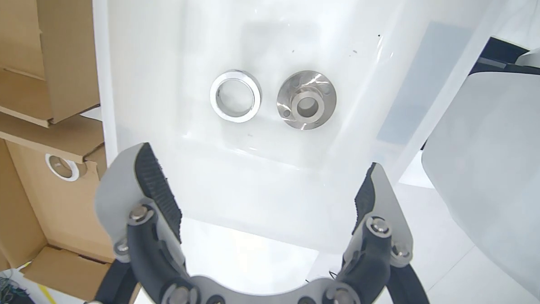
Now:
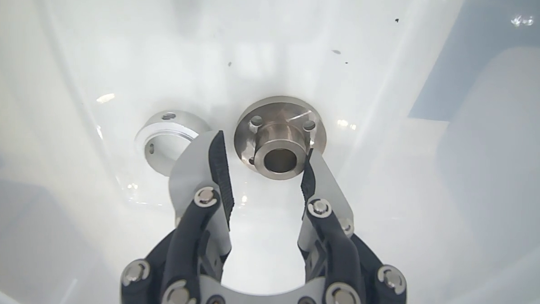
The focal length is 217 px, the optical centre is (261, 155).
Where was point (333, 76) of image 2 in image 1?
[345, 59]
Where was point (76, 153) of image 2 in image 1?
[160, 97]
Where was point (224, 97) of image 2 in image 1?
[277, 66]
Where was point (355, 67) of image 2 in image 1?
[359, 55]
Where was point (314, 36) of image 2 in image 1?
[337, 34]
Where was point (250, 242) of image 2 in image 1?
[267, 199]
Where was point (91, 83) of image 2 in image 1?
[194, 46]
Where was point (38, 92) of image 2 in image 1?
[154, 47]
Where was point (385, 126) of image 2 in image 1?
[376, 98]
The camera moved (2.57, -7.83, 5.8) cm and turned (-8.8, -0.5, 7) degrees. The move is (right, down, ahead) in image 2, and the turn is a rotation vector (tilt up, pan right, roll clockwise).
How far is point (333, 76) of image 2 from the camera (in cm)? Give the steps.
In image 1: (345, 59)
Lens distortion: small
Without the rotation = (345, 59) rotated by (8.8, 0.5, -7) degrees = (339, 5)
Disparity in y = 5 - 76 = -71 px
Pixels from centre = 5 - 155 = -150 px
Depth = (focal length * move down - pixels from centre * move ahead) / disparity = (217 * (-7.83) - (-150) * 5.8) / (-71) = (-1699.11 - (-870)) / (-71) = -829.11 / (-71) = 11.7 cm
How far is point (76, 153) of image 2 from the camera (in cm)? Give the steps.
In image 1: (160, 97)
Lens distortion: too large to triangulate
Depth by eye: about 15.4 cm
